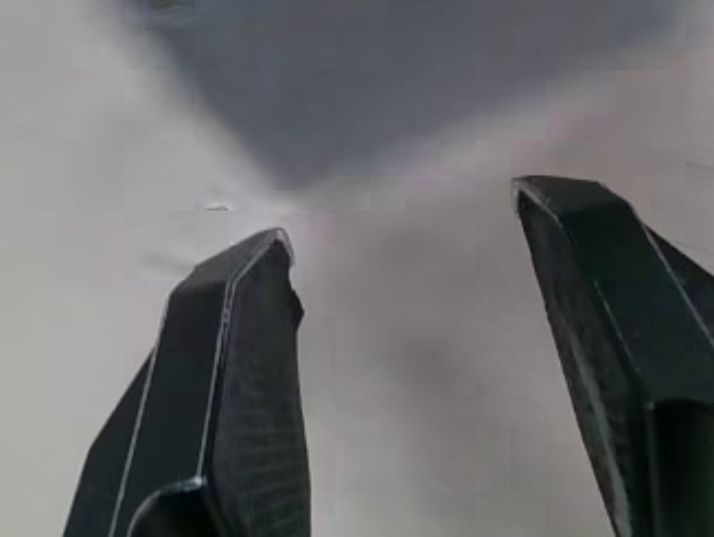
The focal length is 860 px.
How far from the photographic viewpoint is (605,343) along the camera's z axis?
0.070m

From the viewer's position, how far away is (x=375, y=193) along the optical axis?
10.4cm

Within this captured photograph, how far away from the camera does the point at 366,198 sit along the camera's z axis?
0.104 metres

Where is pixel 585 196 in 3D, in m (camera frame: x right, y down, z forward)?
(0.022, -0.007, 0.084)

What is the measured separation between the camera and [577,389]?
82 millimetres

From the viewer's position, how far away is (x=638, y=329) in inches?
2.72

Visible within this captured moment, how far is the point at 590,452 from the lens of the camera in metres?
0.082

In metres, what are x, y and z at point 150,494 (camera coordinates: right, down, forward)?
(-0.015, 0.016, 0.064)

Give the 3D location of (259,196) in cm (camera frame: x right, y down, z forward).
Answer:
(-1.3, -0.9, 11.1)

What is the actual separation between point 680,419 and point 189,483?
0.036 meters

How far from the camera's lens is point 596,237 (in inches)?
3.05

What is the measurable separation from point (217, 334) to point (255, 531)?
0.016m

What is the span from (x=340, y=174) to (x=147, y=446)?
1.85 inches

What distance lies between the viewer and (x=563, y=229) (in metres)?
0.079

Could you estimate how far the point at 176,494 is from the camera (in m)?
0.064
